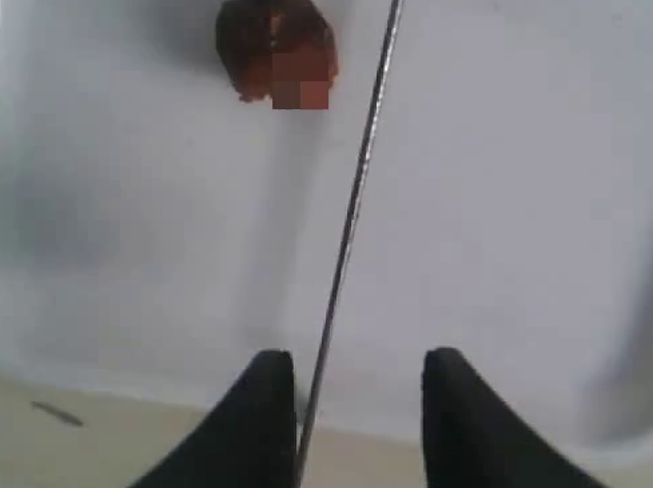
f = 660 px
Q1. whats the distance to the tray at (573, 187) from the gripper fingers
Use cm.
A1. Approx. 7.7 centimetres

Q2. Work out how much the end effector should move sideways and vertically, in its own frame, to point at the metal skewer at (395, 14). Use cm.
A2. 0.9 centimetres right; 6.4 centimetres up

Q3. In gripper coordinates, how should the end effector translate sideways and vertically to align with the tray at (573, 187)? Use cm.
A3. 5.3 centimetres right; 2.4 centimetres up

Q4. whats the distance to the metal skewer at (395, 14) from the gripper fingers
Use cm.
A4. Approx. 8.6 centimetres

